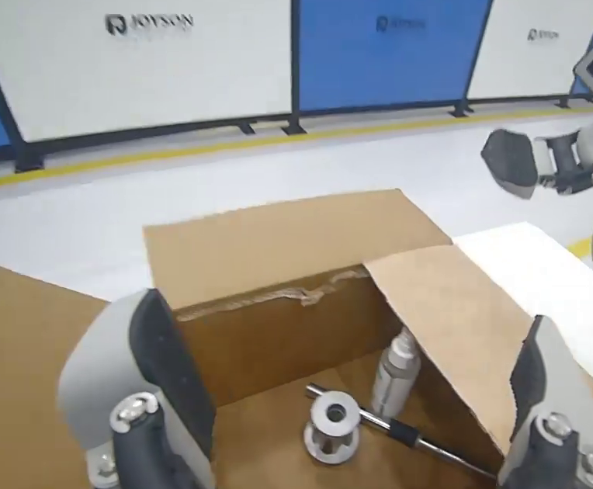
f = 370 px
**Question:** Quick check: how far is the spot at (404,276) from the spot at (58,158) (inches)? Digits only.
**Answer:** 92.3

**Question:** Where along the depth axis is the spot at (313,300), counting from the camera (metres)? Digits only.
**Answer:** 0.362

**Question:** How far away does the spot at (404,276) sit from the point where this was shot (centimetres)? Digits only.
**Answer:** 34.8

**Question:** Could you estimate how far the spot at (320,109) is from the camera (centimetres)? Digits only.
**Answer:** 252.7

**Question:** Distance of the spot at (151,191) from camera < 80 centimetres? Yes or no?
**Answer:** No.

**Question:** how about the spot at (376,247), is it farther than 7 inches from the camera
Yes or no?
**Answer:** Yes.

